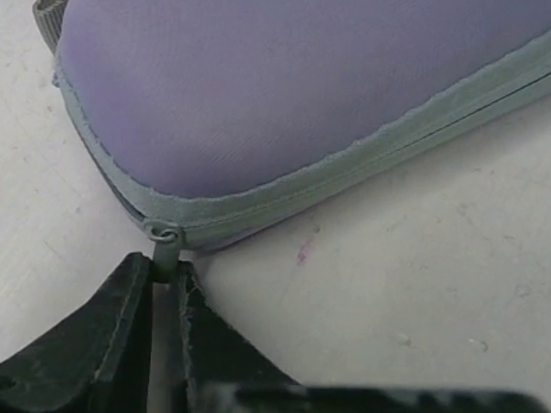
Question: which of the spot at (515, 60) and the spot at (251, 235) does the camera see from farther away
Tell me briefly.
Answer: The spot at (251, 235) is farther.

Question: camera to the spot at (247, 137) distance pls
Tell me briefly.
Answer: Close to 11.8 centimeters.

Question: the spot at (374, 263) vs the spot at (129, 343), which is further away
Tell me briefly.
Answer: I think the spot at (374, 263).

